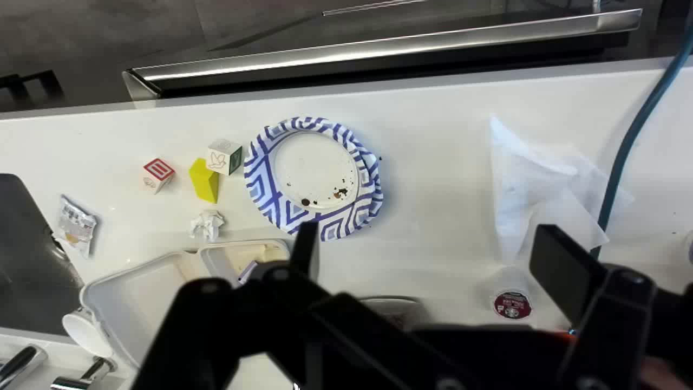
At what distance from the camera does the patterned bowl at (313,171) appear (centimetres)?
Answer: It's roughly 48.0 centimetres from the lens.
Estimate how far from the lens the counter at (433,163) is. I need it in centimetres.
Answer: Approximately 43.8 centimetres.
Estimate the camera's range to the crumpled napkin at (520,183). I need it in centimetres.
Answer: The crumpled napkin at (520,183) sits about 41.5 centimetres away.
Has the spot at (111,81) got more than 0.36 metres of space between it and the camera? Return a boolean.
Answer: True
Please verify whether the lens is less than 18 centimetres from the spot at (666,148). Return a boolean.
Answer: False
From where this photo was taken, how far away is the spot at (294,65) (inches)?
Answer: I'd say 19.6 inches.
